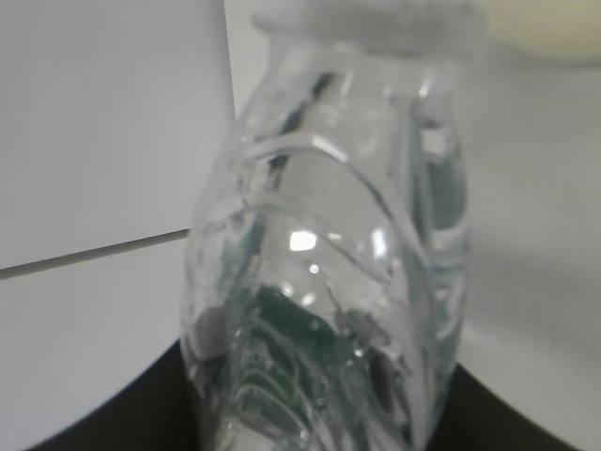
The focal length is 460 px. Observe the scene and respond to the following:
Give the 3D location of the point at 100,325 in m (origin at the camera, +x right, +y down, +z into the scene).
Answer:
(-0.165, 0.095, 0.384)

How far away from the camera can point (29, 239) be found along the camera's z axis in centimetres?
34.2

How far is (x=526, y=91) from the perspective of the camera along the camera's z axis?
0.218 m

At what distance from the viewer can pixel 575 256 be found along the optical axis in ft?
0.699

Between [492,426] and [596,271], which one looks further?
[596,271]

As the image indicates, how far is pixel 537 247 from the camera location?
0.743 feet

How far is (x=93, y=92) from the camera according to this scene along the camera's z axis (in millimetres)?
362

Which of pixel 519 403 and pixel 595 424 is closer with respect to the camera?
pixel 595 424

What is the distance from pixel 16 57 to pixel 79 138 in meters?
0.067

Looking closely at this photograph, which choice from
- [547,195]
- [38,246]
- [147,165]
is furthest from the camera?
[147,165]

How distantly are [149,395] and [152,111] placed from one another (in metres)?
0.351

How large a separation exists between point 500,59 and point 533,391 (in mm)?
169

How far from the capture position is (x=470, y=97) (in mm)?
239

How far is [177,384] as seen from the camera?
0.082 meters

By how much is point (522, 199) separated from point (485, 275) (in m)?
0.048

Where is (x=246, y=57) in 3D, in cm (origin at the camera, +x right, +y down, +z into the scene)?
(-4.7, -13.2, 40.2)

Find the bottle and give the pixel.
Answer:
[329,272]

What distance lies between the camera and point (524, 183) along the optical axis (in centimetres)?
22.6
